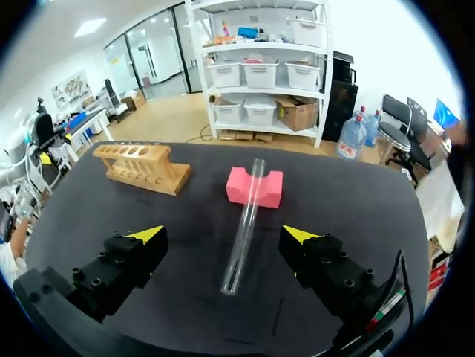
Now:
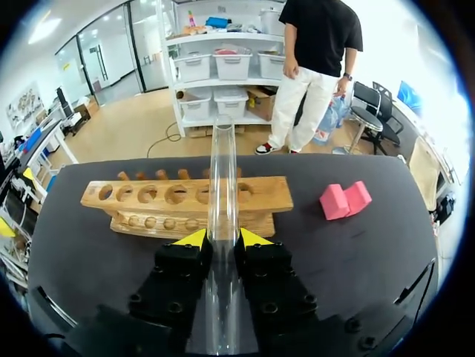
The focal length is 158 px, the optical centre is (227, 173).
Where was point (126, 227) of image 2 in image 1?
[113, 174]
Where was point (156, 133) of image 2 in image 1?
[192, 131]
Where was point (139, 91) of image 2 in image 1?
[185, 92]
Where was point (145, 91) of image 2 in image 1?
[190, 91]
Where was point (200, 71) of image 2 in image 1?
[231, 78]
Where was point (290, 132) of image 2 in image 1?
[317, 146]
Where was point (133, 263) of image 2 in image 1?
[108, 194]
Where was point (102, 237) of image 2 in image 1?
[101, 180]
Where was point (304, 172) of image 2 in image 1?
[237, 159]
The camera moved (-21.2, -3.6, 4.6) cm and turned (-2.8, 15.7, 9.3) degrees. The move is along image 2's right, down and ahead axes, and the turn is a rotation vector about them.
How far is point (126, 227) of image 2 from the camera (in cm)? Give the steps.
In image 1: (113, 174)
Lens distortion: too large to triangulate
Depth by eye ≈ 18.4 cm
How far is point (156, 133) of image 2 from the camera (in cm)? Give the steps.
In image 1: (192, 131)
Lens distortion: too large to triangulate
Depth by eye ≈ 167.9 cm
